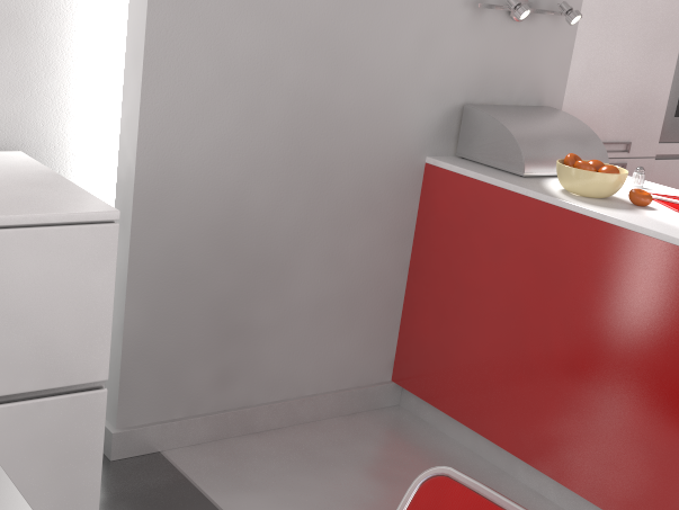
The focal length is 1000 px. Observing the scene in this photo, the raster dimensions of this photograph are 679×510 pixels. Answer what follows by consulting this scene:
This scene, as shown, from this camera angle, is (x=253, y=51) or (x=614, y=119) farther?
(x=614, y=119)

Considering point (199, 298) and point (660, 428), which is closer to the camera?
point (660, 428)

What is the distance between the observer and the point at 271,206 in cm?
295

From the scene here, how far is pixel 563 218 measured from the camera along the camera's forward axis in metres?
2.84

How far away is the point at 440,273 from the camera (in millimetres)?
3245

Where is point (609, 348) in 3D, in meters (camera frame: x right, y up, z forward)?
(0.73, -0.25, 2.75)

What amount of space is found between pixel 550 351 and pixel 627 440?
0.33 m

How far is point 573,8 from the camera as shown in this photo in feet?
11.4

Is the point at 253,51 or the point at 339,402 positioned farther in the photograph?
the point at 339,402

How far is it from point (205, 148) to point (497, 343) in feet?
3.51

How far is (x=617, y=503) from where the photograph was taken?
2.76m

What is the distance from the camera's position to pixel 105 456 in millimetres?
2864

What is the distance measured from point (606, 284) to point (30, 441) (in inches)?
60.9

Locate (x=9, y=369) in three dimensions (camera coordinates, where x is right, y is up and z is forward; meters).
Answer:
(-0.70, -0.24, 2.07)

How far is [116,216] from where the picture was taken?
6.93 ft

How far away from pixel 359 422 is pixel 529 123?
3.67ft

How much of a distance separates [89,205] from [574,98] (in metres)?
2.07

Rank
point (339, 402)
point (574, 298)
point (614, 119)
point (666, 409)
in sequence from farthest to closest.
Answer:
point (614, 119) → point (339, 402) → point (574, 298) → point (666, 409)

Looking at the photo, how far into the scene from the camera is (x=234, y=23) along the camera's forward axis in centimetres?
269

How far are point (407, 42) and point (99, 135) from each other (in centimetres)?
98

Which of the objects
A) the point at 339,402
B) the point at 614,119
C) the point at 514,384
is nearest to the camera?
the point at 514,384

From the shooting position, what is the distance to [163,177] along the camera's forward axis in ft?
8.84

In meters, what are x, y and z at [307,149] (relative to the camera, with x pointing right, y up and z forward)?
(-0.09, 0.31, 2.96)
